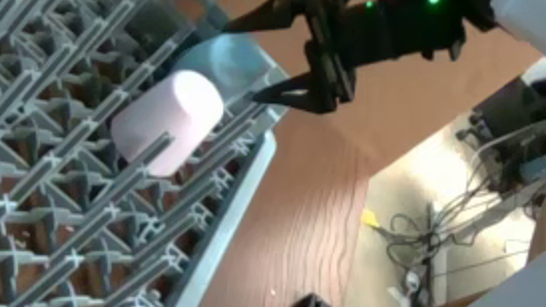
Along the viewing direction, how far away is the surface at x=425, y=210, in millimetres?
3236 mm

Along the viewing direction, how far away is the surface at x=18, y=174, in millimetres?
535 mm

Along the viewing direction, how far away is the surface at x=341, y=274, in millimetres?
788 mm

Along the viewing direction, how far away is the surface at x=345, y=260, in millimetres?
807 mm

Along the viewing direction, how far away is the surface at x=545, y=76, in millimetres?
3069 mm

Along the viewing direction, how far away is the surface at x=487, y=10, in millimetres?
492 mm

